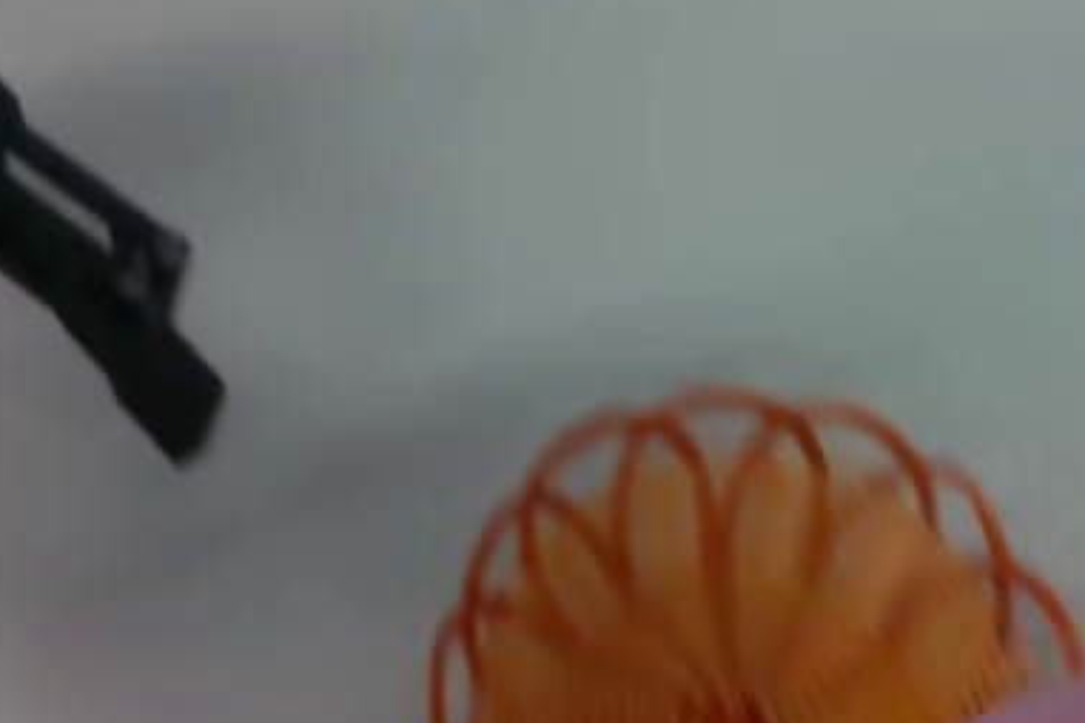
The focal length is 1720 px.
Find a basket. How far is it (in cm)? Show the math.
Position in the image: (733, 641)
Edges: (437, 643), (1080, 643)
Apparent size = 1080 − 437 = 643 px
Actual size ≈ 13.9 cm
Distance = focal length × actual size ÷ apparent size = 1720 × 13.9 ÷ 643 = 37.2 cm
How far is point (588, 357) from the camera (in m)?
0.424
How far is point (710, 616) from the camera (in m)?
0.367
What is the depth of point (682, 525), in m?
0.381
